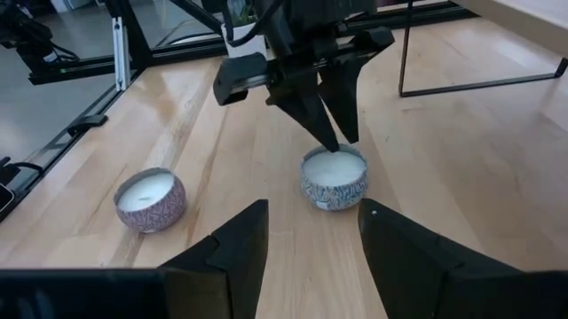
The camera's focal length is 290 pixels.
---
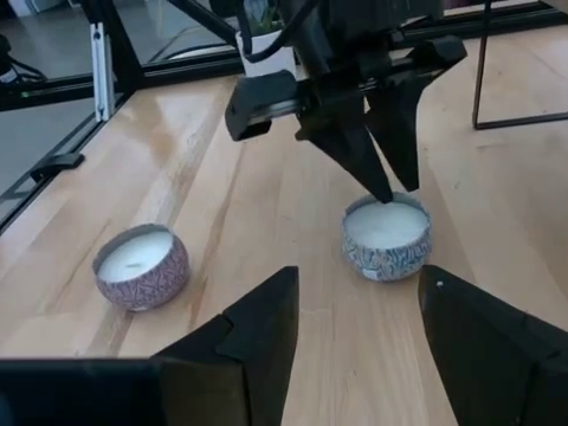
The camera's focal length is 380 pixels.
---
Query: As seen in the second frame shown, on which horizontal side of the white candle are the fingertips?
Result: right
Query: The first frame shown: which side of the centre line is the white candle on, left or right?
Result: left
